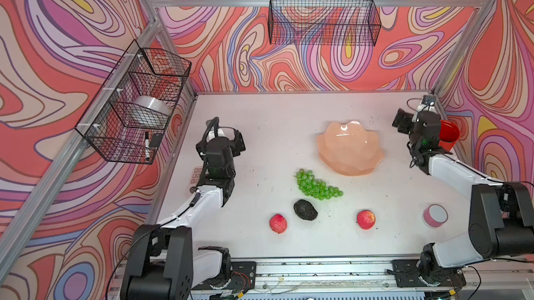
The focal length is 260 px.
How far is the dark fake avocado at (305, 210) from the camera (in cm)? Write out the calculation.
Edge pixels: (296, 201), (314, 219)
Real size ≈ 8.1 cm
Size in pixels = √((314 − 296)² + (219 − 201)²) = 25 px
Distance from the camera = focal length × real size / size in pixels = 260 × 8.1 / 25 = 84.2 cm
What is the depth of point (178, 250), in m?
0.423
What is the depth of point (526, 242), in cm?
44.5
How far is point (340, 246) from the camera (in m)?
0.819
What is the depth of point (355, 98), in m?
1.231
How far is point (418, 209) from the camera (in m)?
0.883
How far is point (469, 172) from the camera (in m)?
0.550
